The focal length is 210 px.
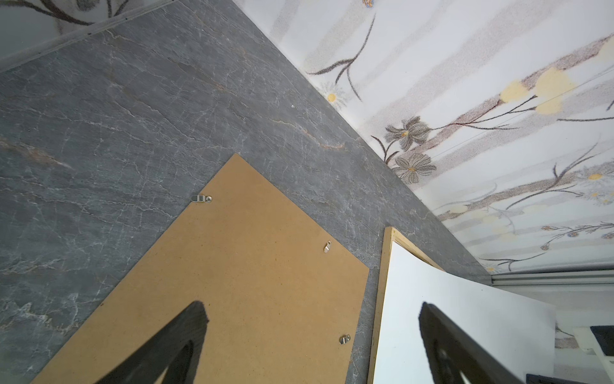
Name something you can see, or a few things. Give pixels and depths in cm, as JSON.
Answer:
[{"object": "little metal clips", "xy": [201, 198], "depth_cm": 26.3}]

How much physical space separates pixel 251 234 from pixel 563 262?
96.9 cm

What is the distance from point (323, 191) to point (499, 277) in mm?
851

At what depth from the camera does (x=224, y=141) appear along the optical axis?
30.8cm

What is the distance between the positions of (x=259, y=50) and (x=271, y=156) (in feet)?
0.69

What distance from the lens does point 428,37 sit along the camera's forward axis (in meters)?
0.39

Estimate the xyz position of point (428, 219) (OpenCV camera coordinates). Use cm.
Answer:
(32.4, 7.9, 60.8)

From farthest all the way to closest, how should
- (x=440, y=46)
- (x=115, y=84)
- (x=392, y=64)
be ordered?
1. (x=392, y=64)
2. (x=440, y=46)
3. (x=115, y=84)

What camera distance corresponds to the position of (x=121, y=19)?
27.5cm

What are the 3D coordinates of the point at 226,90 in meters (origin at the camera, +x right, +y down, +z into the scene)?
(-0.138, -0.148, 0.337)

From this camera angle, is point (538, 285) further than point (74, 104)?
Yes

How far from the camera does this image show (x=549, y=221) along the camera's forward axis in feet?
1.93

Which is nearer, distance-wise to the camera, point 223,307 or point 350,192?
point 223,307

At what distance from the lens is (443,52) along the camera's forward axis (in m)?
0.40

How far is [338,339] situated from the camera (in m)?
0.32

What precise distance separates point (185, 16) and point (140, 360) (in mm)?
431

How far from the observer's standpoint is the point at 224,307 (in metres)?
0.24

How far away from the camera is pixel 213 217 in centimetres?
26.5
